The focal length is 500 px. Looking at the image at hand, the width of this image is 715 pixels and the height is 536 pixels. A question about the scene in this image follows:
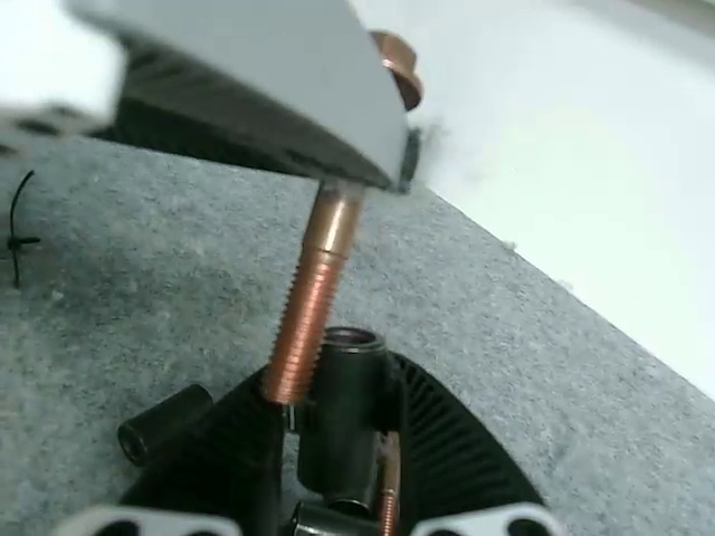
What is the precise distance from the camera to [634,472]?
295mm

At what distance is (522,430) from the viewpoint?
0.946ft

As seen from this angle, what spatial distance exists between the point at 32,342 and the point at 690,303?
0.440 meters

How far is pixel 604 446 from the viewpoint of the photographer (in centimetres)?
30.5

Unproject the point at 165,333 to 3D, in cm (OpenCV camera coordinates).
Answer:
(-10.1, 3.2, 24.9)

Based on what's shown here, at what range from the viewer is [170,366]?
235mm

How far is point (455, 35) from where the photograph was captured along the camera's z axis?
1.608 ft

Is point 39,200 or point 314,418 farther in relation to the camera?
point 39,200

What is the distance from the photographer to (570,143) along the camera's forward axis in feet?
1.437

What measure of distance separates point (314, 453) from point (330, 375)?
0.064ft

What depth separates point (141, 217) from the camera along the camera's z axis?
0.314m

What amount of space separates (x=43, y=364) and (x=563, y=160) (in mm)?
408

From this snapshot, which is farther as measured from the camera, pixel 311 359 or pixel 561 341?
pixel 561 341

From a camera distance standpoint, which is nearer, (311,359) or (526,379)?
(311,359)

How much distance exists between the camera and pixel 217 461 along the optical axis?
3.40 inches

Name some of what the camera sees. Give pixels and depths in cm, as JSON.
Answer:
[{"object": "spare sleeve", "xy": [165, 424], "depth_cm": 19.7}, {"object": "black sleeve", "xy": [342, 448], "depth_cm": 11.5}]

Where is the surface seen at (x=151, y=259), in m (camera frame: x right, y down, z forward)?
(-0.124, -0.005, 0.287)

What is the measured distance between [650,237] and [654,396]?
0.128m
